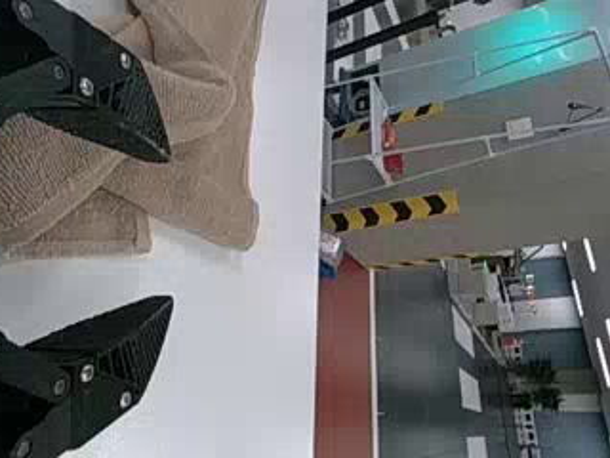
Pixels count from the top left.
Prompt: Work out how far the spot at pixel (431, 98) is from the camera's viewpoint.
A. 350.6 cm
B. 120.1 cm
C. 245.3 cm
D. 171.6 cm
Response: C

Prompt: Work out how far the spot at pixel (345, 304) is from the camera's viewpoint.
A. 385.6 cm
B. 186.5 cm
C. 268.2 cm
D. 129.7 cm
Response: C

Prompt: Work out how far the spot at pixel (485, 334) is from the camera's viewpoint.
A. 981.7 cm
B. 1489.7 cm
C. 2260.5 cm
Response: A

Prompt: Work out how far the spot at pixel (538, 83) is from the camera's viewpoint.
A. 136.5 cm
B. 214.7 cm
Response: B

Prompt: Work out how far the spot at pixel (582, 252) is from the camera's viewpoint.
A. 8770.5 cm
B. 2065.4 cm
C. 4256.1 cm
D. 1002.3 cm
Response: D

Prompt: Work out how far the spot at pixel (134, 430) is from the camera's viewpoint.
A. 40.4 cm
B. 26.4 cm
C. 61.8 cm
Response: B

